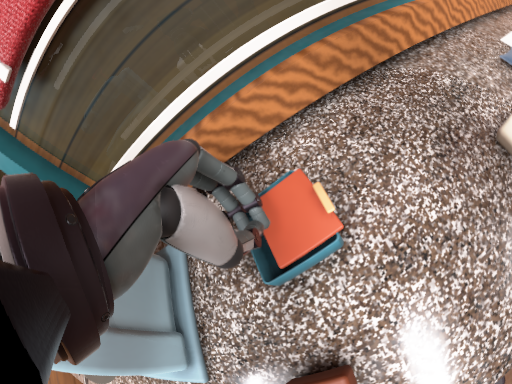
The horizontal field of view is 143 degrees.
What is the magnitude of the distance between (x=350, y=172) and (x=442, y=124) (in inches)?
7.95

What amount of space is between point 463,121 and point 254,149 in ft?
1.454

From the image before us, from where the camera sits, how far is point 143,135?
319 millimetres

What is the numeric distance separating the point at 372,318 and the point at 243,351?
0.203 m

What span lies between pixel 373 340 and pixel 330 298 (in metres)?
0.087

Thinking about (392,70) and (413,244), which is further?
(392,70)

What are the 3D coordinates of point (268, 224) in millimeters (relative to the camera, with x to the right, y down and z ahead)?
(12, 30, 189)

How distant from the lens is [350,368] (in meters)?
0.165

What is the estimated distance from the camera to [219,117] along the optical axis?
36.1cm

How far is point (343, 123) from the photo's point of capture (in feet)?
1.165

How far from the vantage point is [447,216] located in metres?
0.190

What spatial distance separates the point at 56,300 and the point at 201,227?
0.222 ft

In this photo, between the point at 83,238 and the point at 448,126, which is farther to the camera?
the point at 448,126

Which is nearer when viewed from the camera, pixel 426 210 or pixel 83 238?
pixel 83 238

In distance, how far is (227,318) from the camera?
0.992ft

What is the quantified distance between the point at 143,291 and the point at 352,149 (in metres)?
0.446

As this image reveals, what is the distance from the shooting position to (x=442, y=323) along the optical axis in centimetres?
13.7

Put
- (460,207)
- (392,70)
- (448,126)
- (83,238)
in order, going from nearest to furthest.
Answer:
(83,238) → (460,207) → (448,126) → (392,70)

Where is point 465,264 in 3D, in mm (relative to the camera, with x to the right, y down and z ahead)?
(266, 92, 150)

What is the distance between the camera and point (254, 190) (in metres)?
0.401

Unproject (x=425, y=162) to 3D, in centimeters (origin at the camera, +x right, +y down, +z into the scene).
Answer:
(26.0, -4.5, 23.7)

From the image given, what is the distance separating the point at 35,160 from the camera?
1.031ft

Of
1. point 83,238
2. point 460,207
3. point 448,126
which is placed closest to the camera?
point 83,238
